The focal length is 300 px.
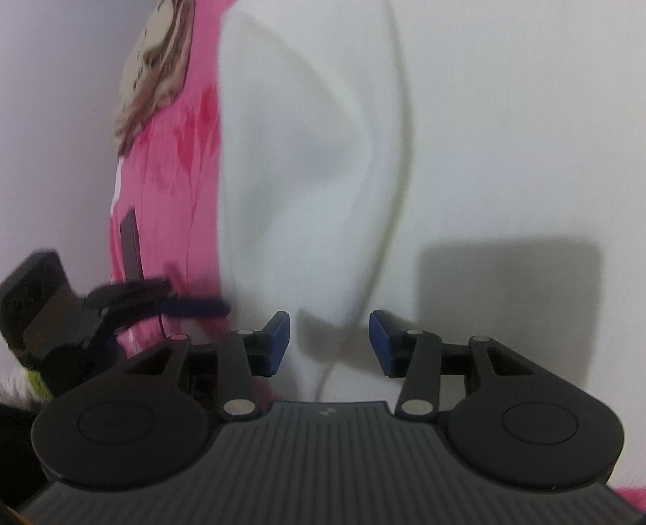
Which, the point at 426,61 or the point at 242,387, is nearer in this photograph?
the point at 242,387

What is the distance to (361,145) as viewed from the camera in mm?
167

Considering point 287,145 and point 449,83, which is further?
point 287,145

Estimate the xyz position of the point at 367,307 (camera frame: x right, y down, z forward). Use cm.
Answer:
(2.2, 3.0, 16.9)

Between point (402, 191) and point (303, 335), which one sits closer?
point (402, 191)

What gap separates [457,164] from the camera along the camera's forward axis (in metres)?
0.138

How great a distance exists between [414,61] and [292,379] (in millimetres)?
226

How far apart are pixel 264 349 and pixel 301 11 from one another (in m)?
0.253

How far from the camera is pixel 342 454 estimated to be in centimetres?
4.3

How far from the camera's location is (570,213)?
0.346 ft

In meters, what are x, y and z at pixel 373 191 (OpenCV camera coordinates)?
(0.025, -0.034, 0.163)

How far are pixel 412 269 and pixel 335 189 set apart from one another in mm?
67

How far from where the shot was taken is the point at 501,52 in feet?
0.379

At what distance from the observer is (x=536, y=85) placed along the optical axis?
108 millimetres

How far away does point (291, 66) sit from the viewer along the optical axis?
0.195m

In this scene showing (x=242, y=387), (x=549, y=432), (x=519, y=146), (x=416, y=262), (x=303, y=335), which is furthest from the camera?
(x=303, y=335)

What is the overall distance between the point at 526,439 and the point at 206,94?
343 millimetres

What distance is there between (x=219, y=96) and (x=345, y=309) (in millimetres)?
229

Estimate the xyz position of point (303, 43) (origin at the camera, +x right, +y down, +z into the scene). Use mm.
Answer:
(-19, -161, 190)

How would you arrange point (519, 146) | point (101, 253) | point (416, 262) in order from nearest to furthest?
point (519, 146) → point (416, 262) → point (101, 253)

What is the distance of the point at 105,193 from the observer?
0.960 meters

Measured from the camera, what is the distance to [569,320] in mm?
106

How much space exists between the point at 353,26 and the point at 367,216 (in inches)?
5.40
